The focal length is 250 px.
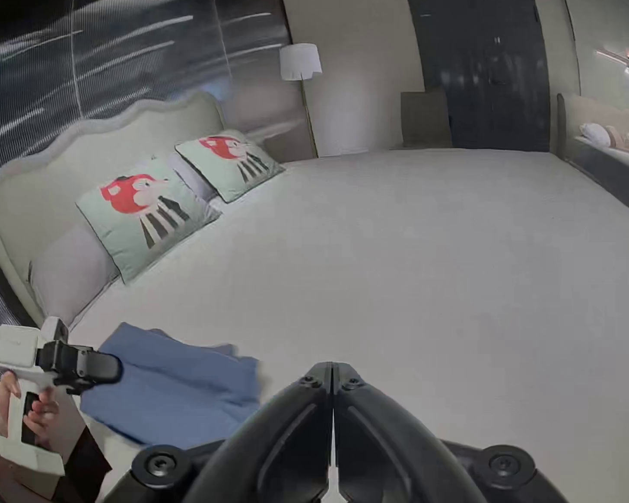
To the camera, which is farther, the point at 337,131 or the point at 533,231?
the point at 337,131

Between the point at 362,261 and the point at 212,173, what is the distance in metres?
0.869

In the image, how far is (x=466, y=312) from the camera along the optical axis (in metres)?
0.268

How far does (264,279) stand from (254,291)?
0.032 metres

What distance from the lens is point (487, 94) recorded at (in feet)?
5.842

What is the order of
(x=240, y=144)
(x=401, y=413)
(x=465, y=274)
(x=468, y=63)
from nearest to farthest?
(x=401, y=413) < (x=465, y=274) < (x=240, y=144) < (x=468, y=63)

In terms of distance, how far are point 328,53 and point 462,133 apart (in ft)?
5.647

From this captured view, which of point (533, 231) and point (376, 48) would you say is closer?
point (533, 231)

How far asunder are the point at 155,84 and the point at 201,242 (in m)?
1.160

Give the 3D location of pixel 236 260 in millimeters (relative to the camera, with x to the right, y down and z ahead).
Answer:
(-177, 19, 540)

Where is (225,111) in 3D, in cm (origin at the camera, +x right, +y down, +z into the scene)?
(-67.2, -102.1, 155.2)

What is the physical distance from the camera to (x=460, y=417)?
0.553 ft

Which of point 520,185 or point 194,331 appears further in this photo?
point 520,185

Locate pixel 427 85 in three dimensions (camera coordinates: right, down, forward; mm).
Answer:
(1134, -1758, 2001)

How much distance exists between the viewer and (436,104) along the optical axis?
1460mm

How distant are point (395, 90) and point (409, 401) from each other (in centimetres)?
280.7

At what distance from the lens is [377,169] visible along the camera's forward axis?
2.947 ft

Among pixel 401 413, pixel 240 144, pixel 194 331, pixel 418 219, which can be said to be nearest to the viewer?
pixel 401 413

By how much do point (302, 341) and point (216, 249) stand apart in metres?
0.416

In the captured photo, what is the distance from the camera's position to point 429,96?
147.0cm

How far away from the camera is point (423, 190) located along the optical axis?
630 millimetres

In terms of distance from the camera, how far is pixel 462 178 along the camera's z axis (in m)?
0.655

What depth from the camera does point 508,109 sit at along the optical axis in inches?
69.05
